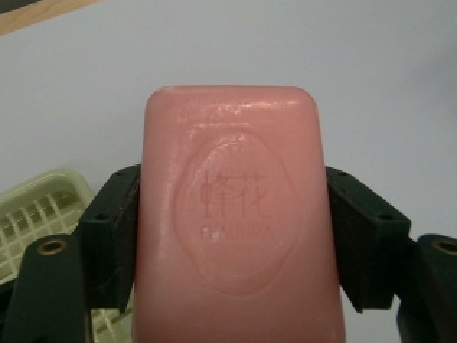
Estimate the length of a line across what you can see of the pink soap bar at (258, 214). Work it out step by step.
Physical span ≈ 4.7 cm
Opposite edges: (140, 214), (329, 214)
Apparent span = 329 − 140 = 189 px
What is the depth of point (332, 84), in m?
0.29
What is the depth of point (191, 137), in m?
0.08
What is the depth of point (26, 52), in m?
0.31
